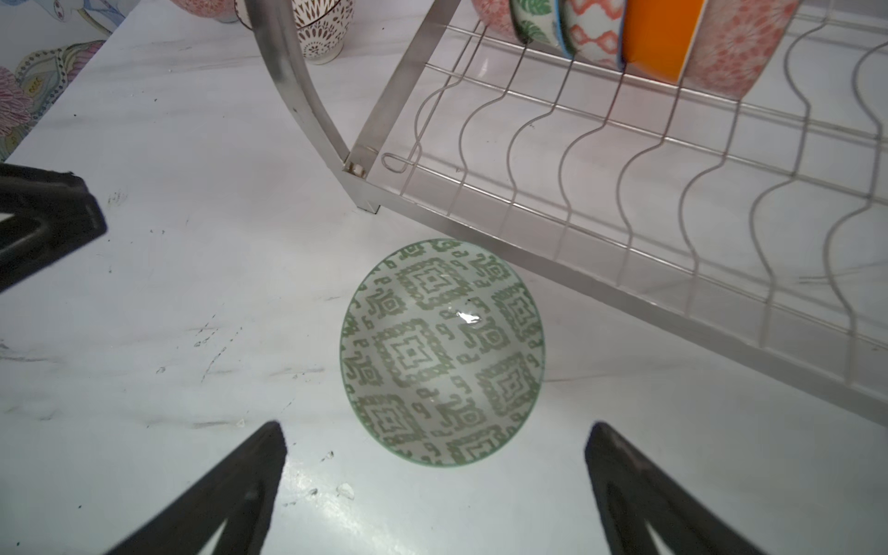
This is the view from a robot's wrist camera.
- Suppose the robot wants the shiny dish rack near <698, 206> dead centre in its view. Should it rotate the camera right or left?
A: left B: right
- B
- Should the operator aim the camera further left or right to frame the shiny dish rack near <698, 206> in the middle?
A: left B: right
- B
